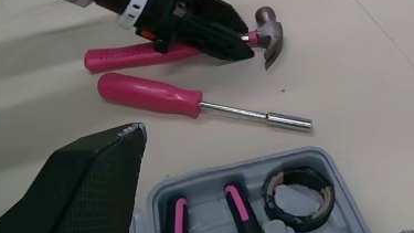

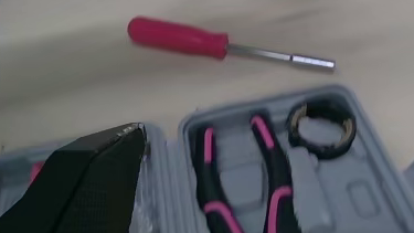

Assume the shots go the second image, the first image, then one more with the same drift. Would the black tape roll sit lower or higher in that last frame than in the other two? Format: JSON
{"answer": "lower"}
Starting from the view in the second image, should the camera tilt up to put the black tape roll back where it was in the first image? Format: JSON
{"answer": "yes"}
